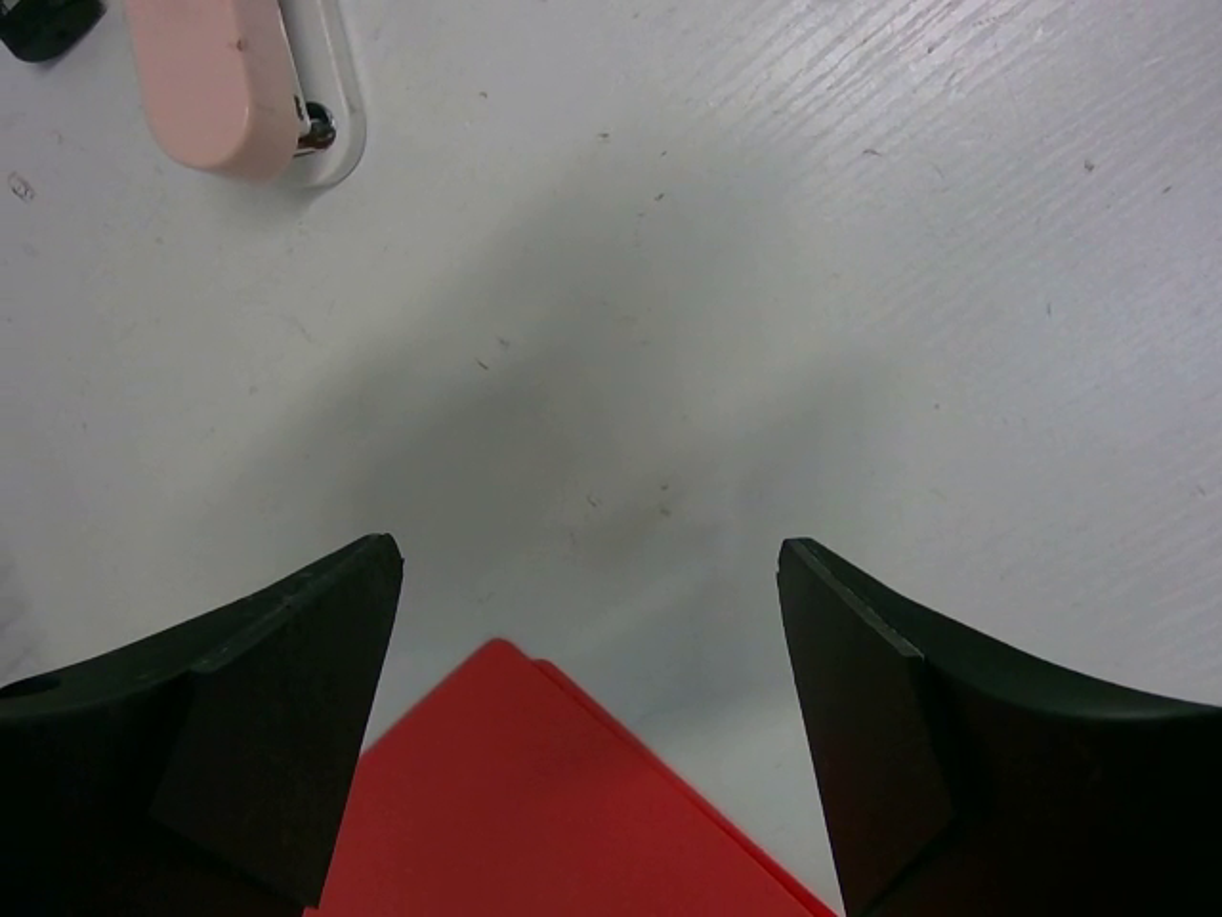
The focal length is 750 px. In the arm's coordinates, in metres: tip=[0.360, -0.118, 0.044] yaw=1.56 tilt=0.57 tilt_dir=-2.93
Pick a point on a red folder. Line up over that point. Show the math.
Red folder: pixel (506, 801)
Going straight down, the gripper lands at: (617, 477)
Error right in the picture ≈ -0.036 m
Error up in the picture ≈ -0.110 m
Picture right, in the arm's axes = (cos(yaw), sin(yaw)) = (cos(1.56), sin(1.56)) = (0.011, 1.000)
Picture up, in the arm's axes = (-sin(yaw), cos(yaw)) = (-1.000, 0.011)
Move = error right * picture right + error up * picture up = -0.036 * (0.011, 1.000) + (-0.110) * (-1.000, 0.011) = (0.110, -0.037) m
Goal = tip + move = (0.360, -0.118) + (0.110, -0.037) = (0.470, -0.155) m
Distance to move = sqrt(0.110^2 + (-0.037)^2) = 0.116 m
Already lined up (within 0.02 m)? 0.116 >= 0.02, so no
